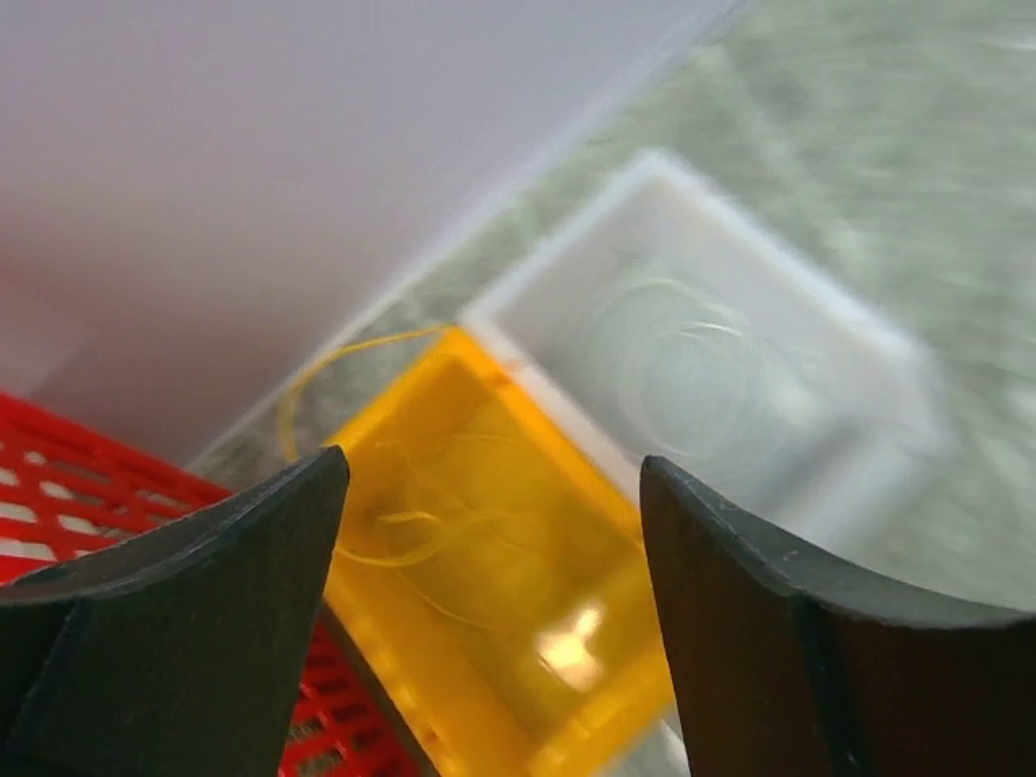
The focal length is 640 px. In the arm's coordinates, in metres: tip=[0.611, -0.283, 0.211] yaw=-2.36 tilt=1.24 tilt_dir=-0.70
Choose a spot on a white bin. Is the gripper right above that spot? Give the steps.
White bin: at (670, 332)
Where the gripper would land: (588, 549)
Offset right in the image ≈ 0.047 m
Offset up in the image ≈ 0.111 m
Image right, in the arm's axes = (cos(yaw), sin(yaw)) = (cos(-2.36), sin(-2.36)) = (-0.710, -0.704)
Image up, in the arm's axes = (-sin(yaw), cos(yaw)) = (0.704, -0.710)
Move = offset right * image right + offset up * image up = 0.047 * (-0.710, -0.704) + 0.111 * (0.704, -0.710) = (0.045, -0.112) m
Target = tip + move = (0.611, -0.283) + (0.045, -0.112) = (0.656, -0.395) m
Length of the move = sqrt(0.045^2 + (-0.112)^2) = 0.121 m
Lined up (within 0.02 m)? 0.121 >= 0.02, so no
